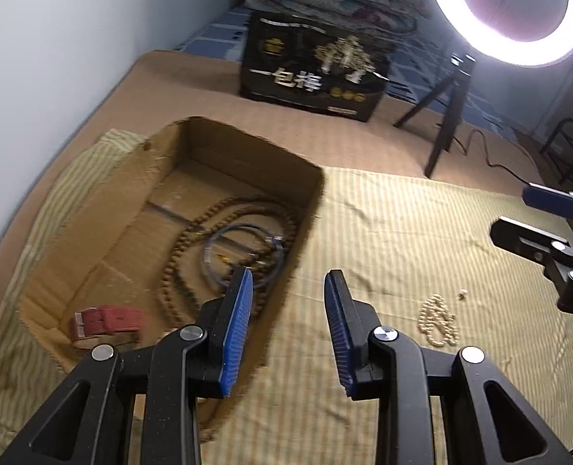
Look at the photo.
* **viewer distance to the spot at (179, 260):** 10 in
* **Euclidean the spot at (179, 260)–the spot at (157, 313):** 2 in
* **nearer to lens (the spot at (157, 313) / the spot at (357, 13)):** The spot at (157, 313)
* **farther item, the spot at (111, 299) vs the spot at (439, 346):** The spot at (439, 346)
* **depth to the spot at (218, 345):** 3 in
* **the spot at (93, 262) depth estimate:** 9 in
